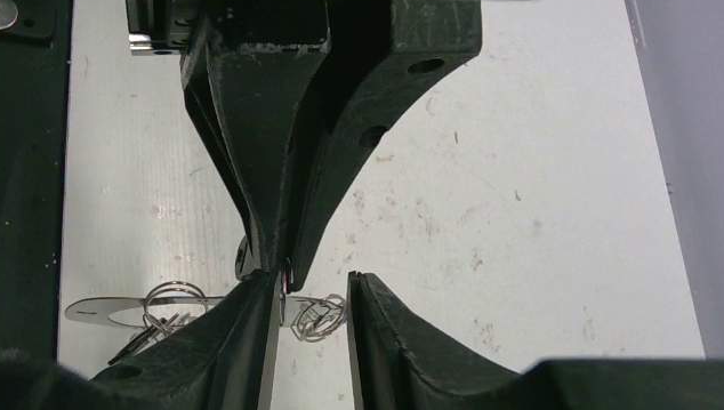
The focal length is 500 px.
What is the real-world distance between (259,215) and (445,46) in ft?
0.241

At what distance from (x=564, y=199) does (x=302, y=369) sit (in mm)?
361

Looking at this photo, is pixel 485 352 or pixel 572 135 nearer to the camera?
pixel 485 352

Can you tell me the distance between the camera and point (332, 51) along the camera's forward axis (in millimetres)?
115

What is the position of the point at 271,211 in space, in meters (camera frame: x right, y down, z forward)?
(-0.027, 0.002, 0.145)

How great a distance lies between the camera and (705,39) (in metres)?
0.696

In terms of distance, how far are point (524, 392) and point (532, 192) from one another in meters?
0.534

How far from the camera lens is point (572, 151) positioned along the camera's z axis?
0.597m

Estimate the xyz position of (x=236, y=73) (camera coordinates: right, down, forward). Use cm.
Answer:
(-2.3, -2.5, 9.2)

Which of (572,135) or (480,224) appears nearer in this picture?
(480,224)

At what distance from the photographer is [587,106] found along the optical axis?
633 millimetres

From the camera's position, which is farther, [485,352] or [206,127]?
[485,352]

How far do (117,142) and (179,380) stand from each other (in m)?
0.312

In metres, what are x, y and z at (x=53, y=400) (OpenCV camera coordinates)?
(-0.021, 0.013, 0.031)

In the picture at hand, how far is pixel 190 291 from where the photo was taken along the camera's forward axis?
33.4 cm

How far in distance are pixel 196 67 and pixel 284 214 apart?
0.050 meters

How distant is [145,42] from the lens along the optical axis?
14.8 cm

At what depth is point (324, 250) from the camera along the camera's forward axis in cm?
39.7

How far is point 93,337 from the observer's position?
0.297 m

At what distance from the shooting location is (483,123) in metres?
0.530

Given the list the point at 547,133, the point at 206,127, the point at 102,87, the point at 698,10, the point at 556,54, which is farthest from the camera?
the point at 698,10

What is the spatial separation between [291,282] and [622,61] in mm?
686

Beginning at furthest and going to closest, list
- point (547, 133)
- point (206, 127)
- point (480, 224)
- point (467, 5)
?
point (547, 133)
point (480, 224)
point (206, 127)
point (467, 5)
